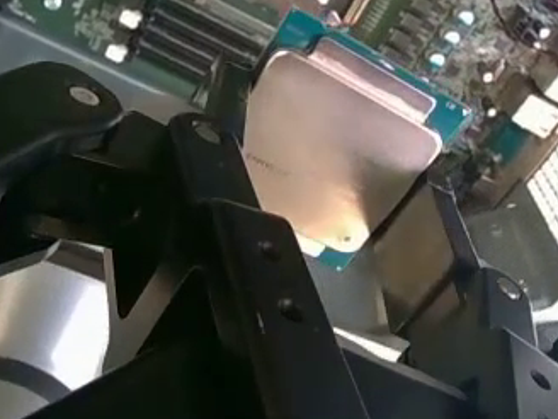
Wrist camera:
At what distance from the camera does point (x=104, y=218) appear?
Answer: 10.5cm
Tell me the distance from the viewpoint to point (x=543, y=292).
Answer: 29.4cm
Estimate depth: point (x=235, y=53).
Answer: 35.7cm
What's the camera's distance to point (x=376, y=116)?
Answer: 13.4cm
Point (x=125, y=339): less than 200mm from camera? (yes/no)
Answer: yes
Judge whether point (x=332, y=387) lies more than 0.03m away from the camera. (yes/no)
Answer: yes
